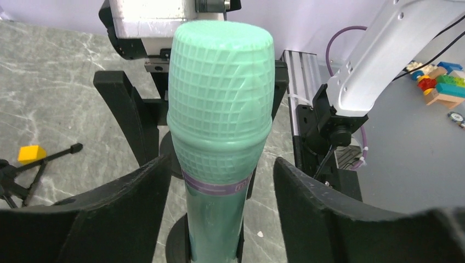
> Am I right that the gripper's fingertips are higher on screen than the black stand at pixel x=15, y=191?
yes
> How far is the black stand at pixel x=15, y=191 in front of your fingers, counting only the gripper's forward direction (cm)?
5.9 centimetres
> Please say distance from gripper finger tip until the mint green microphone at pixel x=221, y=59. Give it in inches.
3.4 inches
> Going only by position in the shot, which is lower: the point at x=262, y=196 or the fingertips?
the point at x=262, y=196
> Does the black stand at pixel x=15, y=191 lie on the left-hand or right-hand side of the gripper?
left
